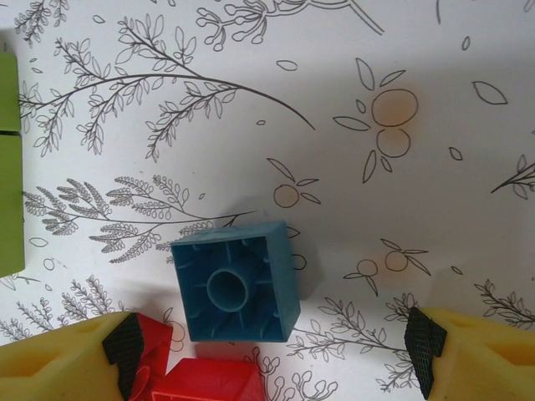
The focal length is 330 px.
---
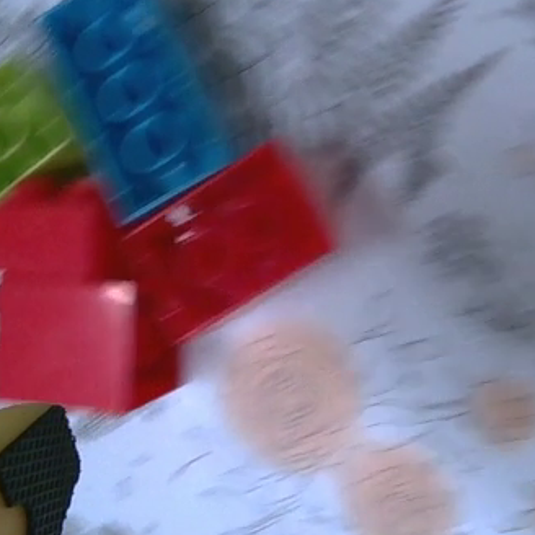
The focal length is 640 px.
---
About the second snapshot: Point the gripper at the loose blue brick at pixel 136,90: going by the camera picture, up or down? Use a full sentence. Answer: In the gripper's camera frame, the direction toward the loose blue brick at pixel 136,90 is up.
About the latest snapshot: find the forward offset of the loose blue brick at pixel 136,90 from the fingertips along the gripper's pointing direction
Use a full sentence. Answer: Counting only the direction the gripper points, the loose blue brick at pixel 136,90 is ahead of the jaw tips by 94 mm.
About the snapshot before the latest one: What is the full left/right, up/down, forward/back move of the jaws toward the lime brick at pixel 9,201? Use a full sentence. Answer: The hand-frame displacement from the fingertips to the lime brick at pixel 9,201 is 116 mm to the left, 11 mm up and 60 mm forward.
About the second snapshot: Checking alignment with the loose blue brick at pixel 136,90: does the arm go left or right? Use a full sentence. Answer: The lateral correction needed for the loose blue brick at pixel 136,90 is to the left.
